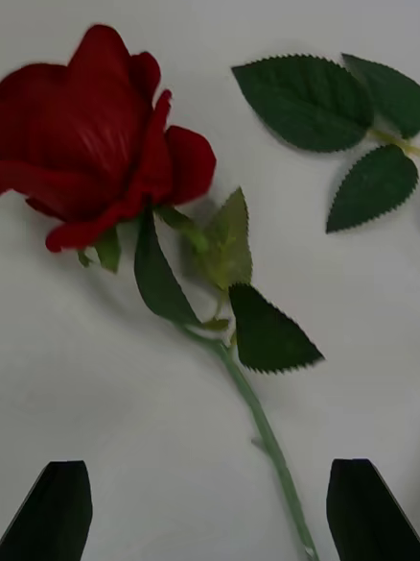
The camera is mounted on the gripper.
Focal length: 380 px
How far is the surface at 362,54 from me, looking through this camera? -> 207 mm
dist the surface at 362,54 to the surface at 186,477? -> 246 mm
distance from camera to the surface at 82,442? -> 186 mm
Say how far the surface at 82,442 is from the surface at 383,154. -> 216 mm
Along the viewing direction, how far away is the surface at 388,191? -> 201 mm
